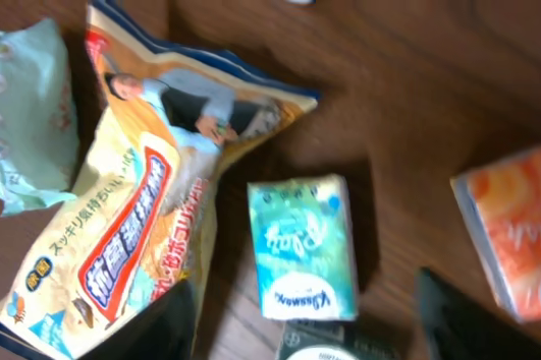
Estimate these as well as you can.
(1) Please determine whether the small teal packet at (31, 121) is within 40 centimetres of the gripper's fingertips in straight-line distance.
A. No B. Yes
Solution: B.
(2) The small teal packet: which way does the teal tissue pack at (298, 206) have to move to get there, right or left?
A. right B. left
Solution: B.
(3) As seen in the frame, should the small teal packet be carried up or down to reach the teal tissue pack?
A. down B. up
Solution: A.
